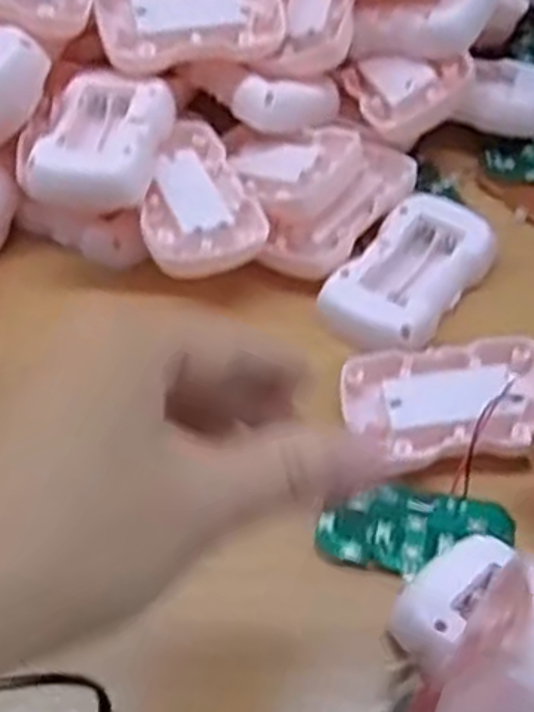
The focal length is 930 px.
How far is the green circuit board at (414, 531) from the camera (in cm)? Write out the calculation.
Edges: (320, 515), (515, 544)
Actual span ≈ 7.6 cm
Span in the image = √((515 - 320)² + (544 - 515)²) = 197 px
Distance from the camera = focal length × actual span / span in the image = 930 × 7.6 / 197 = 35.9 cm
